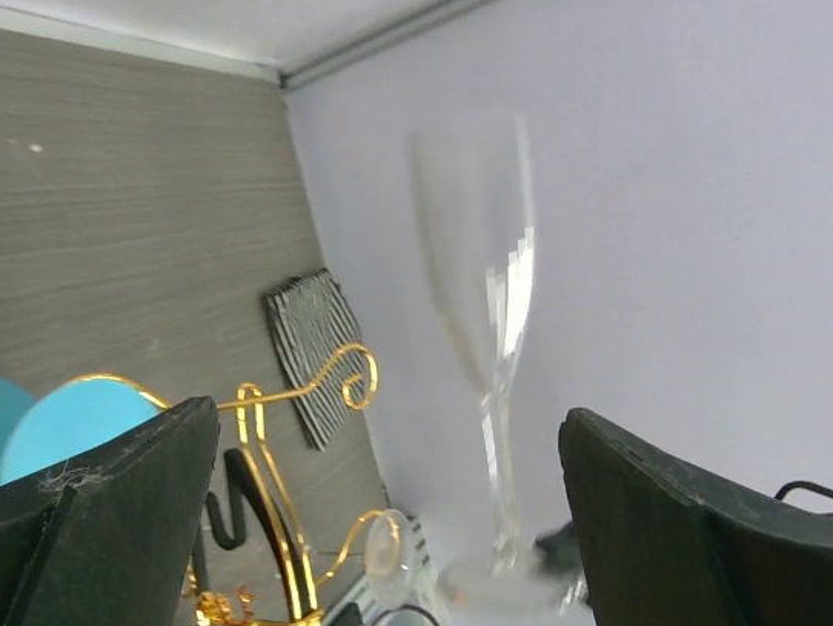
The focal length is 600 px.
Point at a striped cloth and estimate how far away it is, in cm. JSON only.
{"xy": [311, 320], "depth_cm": 81.8}
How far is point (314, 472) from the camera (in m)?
0.806
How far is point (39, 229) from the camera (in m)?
0.532
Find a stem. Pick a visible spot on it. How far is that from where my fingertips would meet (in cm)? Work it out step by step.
Where the fingertips would meet: at (386, 403), depth ~ 14.9 cm
Stem: at (495, 405), depth ~ 28.6 cm
Forward = object depth - fingertip depth = 28.6 - 14.9 = 13.7 cm
Right of the fingertips ~ 5.0 cm
Down from the fingertips ~ 1.6 cm
Distance = sqrt(forward**2 + right**2 + down**2) = sqrt(13.7**2 + 5.0**2 + 1.6**2) = 14.7 cm
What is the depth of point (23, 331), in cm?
50.9
